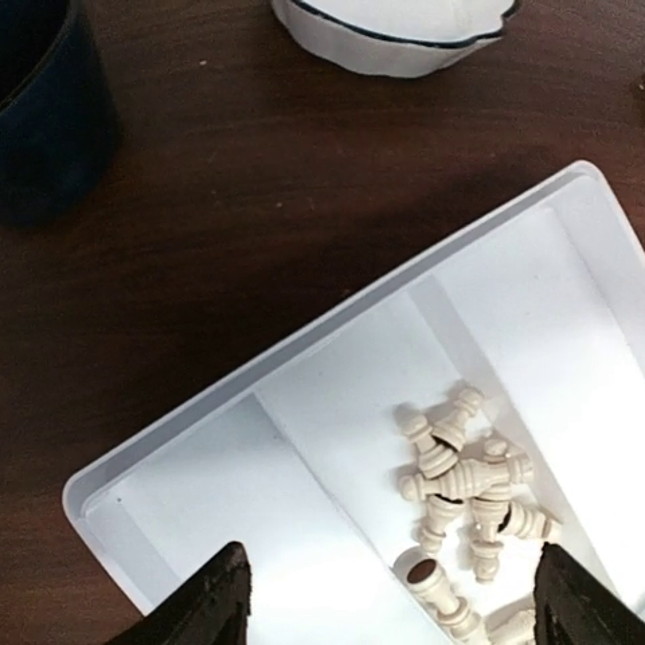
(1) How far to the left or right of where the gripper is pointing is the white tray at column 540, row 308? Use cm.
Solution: Just about 7.5 cm to the right.
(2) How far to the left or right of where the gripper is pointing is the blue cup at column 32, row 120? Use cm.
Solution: Just about 11.2 cm to the left.
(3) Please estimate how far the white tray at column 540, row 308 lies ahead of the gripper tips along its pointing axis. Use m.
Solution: 0.146 m in the pointing direction.
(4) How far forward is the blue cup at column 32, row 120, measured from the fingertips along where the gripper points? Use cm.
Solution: 5.4 cm.
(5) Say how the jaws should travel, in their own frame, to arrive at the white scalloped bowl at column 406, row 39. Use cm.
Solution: Go 0.5 cm to the right, 13.5 cm up and 14.6 cm forward.
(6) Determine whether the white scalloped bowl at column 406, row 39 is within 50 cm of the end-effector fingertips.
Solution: yes
